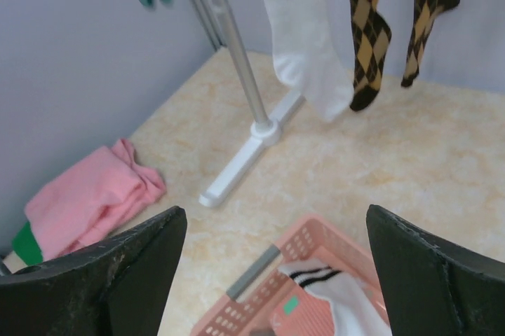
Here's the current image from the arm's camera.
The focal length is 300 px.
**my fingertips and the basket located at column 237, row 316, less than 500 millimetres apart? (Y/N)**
Y

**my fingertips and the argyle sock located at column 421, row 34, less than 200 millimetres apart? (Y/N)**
N

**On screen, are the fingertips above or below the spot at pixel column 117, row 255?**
above

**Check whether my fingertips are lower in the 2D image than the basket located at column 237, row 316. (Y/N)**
N

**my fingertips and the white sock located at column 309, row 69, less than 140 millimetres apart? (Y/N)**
N

